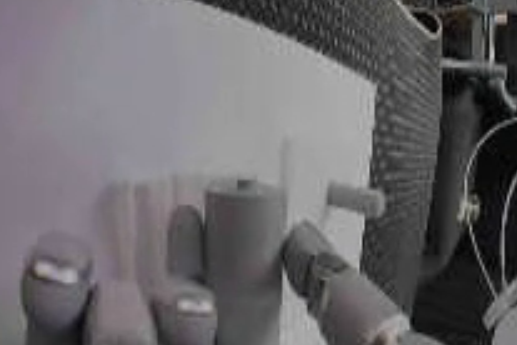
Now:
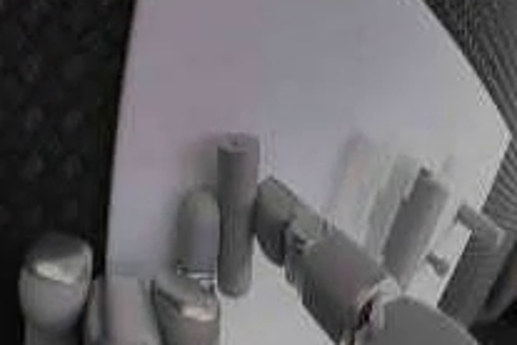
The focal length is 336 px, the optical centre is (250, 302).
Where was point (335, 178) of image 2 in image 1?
[107, 251]
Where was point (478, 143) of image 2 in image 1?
[327, 115]
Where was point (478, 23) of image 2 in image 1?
out of view
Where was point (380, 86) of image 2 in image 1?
[127, 117]
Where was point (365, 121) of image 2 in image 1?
[122, 167]
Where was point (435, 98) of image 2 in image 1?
[231, 89]
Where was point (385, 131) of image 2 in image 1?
[162, 162]
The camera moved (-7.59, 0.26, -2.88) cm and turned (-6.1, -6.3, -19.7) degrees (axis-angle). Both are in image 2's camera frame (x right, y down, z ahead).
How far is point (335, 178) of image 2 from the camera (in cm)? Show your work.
Match in image 1: (107, 251)
Lens distortion: too large to triangulate
Depth by eye: about 16.1 cm
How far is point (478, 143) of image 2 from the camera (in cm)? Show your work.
Match in image 1: (327, 115)
Lens distortion: too large to triangulate
Depth by eye: about 24.1 cm
